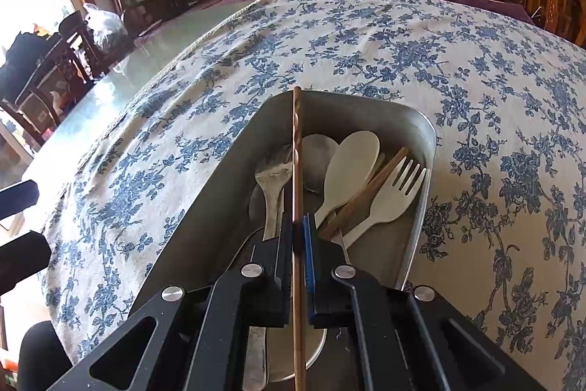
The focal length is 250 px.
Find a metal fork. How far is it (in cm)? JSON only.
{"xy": [274, 178], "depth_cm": 16.5}
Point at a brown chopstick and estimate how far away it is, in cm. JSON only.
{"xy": [365, 196], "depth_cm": 16.3}
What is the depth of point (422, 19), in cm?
34.8
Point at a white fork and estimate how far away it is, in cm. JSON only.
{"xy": [398, 186], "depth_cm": 16.4}
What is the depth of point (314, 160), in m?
0.187
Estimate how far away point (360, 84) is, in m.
0.262
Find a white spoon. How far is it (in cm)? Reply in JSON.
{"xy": [353, 161], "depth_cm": 17.5}
